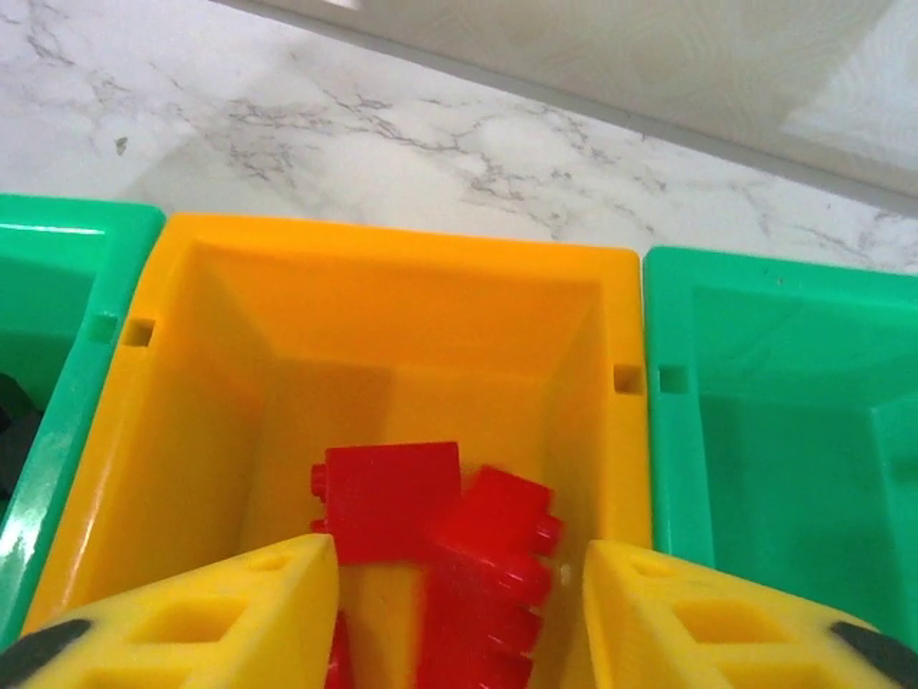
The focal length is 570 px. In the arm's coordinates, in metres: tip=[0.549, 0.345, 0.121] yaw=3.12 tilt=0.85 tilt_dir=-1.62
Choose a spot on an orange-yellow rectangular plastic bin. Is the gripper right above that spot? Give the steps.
Orange-yellow rectangular plastic bin: pixel (281, 340)
Going straight down, the gripper lands at: (455, 579)
Offset right in the image ~ -0.059 m
Offset up in the image ~ 0.073 m
Image right, in the arm's axes = (cos(yaw), sin(yaw)) = (cos(3.12), sin(3.12)) = (-1.000, 0.022)
Image up, in the arm's axes = (-sin(yaw), cos(yaw)) = (-0.022, -1.000)
Move = offset right * image right + offset up * image up = -0.059 * (-1.000, 0.022) + 0.073 * (-0.022, -1.000) = (0.057, -0.074) m
Target = tip + move = (0.549, 0.345) + (0.057, -0.074) = (0.606, 0.271) m
Length of the move = sqrt(0.057**2 + (-0.074)**2) = 0.093 m
Lined up (within 0.02 m)? 0.093 >= 0.02, so no
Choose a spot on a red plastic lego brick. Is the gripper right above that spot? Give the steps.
Red plastic lego brick: pixel (380, 491)
Going straight down, the gripper lands at: (455, 579)
Offset right in the image ~ -0.021 m
Offset up in the image ~ 0.023 m
Image right, in the arm's axes = (cos(yaw), sin(yaw)) = (cos(3.12), sin(3.12)) = (-1.000, 0.022)
Image up, in the arm's axes = (-sin(yaw), cos(yaw)) = (-0.022, -1.000)
Move = offset right * image right + offset up * image up = -0.021 * (-1.000, 0.022) + 0.023 * (-0.022, -1.000) = (0.020, -0.023) m
Target = tip + move = (0.549, 0.345) + (0.020, -0.023) = (0.569, 0.322) m
Length of the move = sqrt(0.020**2 + (-0.023)**2) = 0.030 m
Lined up (within 0.02 m)? 0.030 >= 0.02, so no
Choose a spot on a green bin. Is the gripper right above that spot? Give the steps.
Green bin: pixel (72, 254)
Going straight down, the gripper lands at: (455, 579)
Offset right in the image ~ -0.102 m
Offset up in the image ~ 0.076 m
Image right, in the arm's axes = (cos(yaw), sin(yaw)) = (cos(3.12), sin(3.12)) = (-1.000, 0.022)
Image up, in the arm's axes = (-sin(yaw), cos(yaw)) = (-0.022, -1.000)
Move = offset right * image right + offset up * image up = -0.102 * (-1.000, 0.022) + 0.076 * (-0.022, -1.000) = (0.100, -0.078) m
Target = tip + move = (0.549, 0.345) + (0.100, -0.078) = (0.649, 0.267) m
Length of the move = sqrt(0.100**2 + (-0.078)**2) = 0.127 m
Lined up (within 0.02 m)? 0.127 >= 0.02, so no
